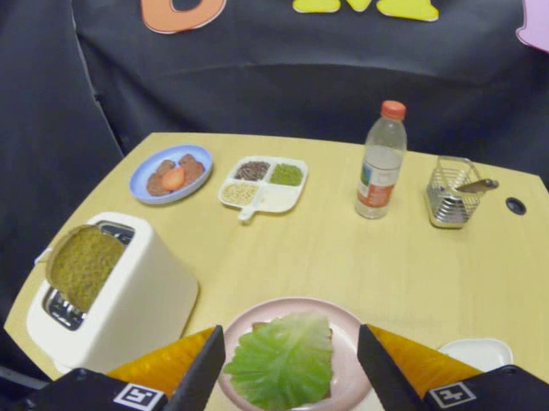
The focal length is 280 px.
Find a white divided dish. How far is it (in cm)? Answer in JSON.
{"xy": [274, 199], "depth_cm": 51.1}
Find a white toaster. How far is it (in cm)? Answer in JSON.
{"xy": [133, 319], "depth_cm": 23.0}
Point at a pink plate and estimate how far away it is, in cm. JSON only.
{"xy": [350, 385], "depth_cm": 26.6}
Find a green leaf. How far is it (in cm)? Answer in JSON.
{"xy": [278, 368], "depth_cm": 27.4}
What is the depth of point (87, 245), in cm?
21.7
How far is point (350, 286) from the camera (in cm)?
38.8
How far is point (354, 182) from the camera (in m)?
0.56
